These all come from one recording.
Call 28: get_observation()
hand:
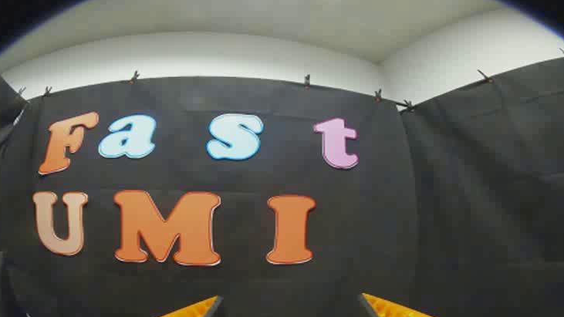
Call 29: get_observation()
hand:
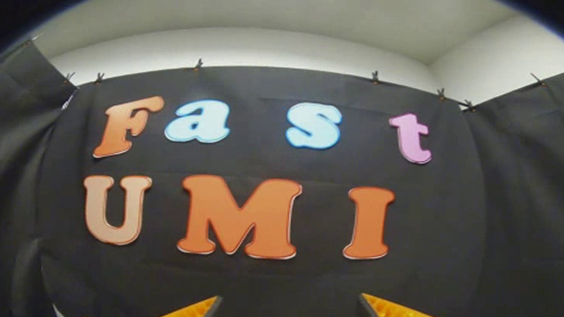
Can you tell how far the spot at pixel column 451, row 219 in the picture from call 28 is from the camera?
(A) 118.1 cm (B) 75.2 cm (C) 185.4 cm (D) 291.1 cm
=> B
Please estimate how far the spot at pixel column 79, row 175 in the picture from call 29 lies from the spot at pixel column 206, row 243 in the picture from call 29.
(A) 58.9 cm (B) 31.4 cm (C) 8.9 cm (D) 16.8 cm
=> A
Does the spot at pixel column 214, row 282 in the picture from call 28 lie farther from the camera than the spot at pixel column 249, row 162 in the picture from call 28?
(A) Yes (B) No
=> B
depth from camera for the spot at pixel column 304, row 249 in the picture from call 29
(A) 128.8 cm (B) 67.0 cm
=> B
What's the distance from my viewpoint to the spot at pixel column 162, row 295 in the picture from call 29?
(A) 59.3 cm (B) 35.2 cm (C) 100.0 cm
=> A
